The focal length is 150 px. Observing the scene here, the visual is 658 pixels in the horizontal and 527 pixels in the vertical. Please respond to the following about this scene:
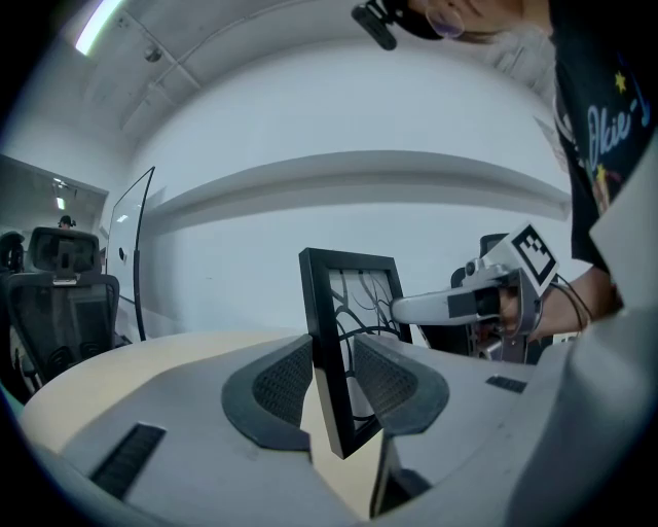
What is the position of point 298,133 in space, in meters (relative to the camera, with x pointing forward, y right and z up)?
(0.569, -0.144, 0.577)

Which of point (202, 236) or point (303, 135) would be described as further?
point (202, 236)

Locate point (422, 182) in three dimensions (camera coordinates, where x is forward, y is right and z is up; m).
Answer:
(0.635, 0.435, 0.382)

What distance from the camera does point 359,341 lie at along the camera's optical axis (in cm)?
10.3

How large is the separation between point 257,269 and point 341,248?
1.393 ft

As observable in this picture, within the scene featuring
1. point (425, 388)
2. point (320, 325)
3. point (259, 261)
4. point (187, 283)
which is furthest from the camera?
point (187, 283)

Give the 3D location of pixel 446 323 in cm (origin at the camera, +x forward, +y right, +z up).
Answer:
(11.6, 10.4, -5.5)

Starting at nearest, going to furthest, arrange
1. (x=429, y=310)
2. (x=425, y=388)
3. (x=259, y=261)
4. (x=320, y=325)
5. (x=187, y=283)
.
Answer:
(x=425, y=388) < (x=320, y=325) < (x=429, y=310) < (x=259, y=261) < (x=187, y=283)

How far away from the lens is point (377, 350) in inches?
3.45

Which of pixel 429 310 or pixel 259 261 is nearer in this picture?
pixel 429 310

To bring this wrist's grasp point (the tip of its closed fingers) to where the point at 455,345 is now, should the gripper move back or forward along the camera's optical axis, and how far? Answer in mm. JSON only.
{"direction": "forward", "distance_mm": 25}

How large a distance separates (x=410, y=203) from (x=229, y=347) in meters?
0.959

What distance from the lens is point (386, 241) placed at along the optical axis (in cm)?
64.9

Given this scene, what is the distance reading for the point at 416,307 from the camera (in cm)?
13.2

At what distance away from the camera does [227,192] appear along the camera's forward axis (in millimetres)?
755

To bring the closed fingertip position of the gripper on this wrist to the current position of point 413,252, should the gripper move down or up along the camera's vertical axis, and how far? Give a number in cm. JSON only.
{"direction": "up", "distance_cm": 9.6}

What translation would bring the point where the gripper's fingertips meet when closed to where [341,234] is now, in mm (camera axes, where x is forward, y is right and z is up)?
(567, 40, 178)

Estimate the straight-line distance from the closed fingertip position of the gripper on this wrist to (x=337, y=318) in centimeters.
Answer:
1.2

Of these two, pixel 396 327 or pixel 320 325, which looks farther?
pixel 396 327

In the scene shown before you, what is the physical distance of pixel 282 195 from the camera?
2.378 feet

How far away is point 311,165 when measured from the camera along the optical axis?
23.85 inches

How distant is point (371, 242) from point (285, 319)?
1.753ft

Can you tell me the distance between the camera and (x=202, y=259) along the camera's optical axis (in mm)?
786

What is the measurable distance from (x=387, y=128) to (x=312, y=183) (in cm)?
42.2

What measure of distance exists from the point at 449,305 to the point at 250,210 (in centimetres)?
88.3

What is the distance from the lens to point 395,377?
2.71 inches

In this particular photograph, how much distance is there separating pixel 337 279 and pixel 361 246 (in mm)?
563
